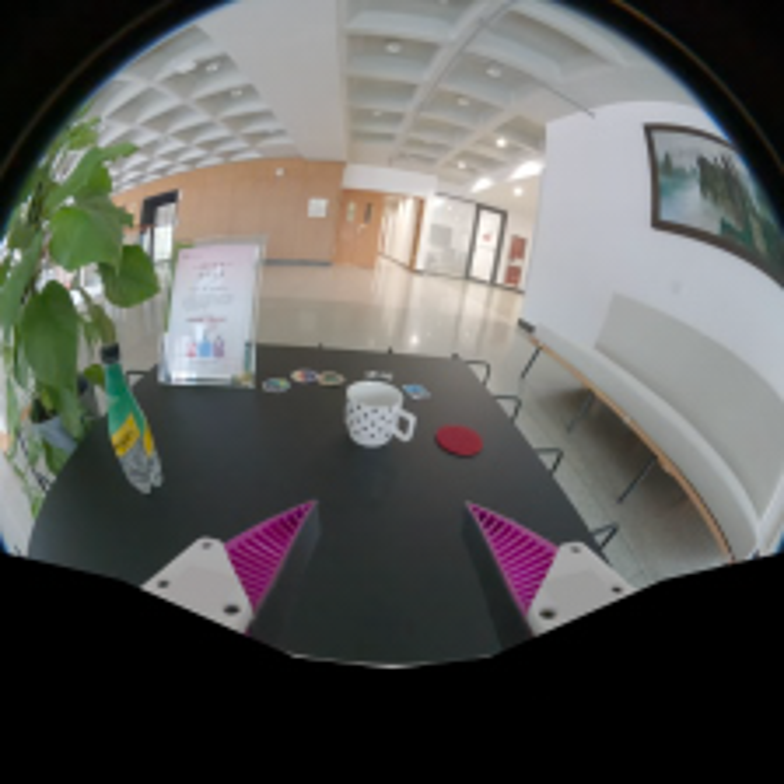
For the white mug, is its width over 0.05 m? Write 1 for yes and 0 for no.
Answer:
1
Which one's further back, the white mug or the white sign board?
Answer:
the white sign board
